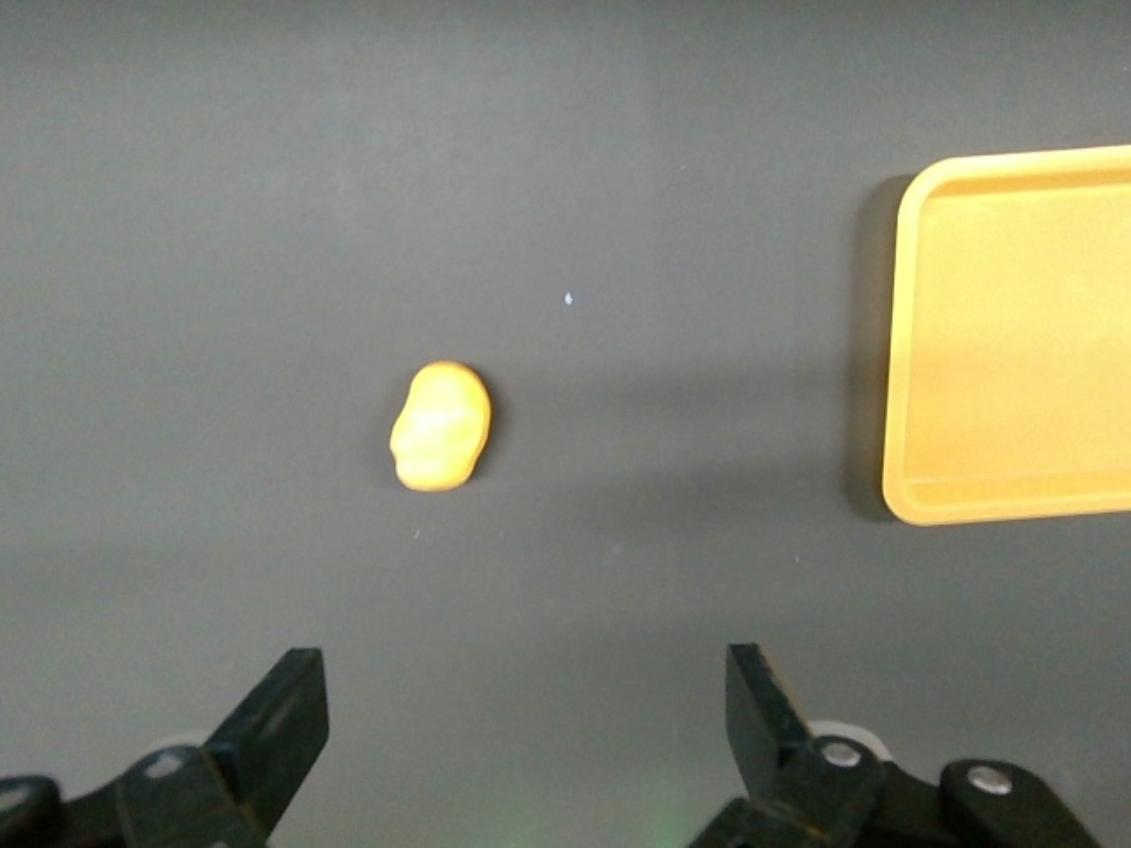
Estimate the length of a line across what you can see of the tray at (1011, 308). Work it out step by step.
Actual size ≈ 26.3 cm
Opposite edges: (1007, 156), (1007, 518)
Size in pixels = 518 - 156 = 362 px
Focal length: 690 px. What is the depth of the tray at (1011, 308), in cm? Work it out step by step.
Depth = focal length · actual size / size in pixels = 690 · 26.3 / 362 = 50.1 cm
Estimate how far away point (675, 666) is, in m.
0.585
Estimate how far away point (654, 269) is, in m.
0.494
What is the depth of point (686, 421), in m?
0.526
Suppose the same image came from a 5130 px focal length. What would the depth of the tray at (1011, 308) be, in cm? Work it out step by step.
Depth = focal length · actual size / size in pixels = 5130 · 26.3 / 362 = 372.7 cm
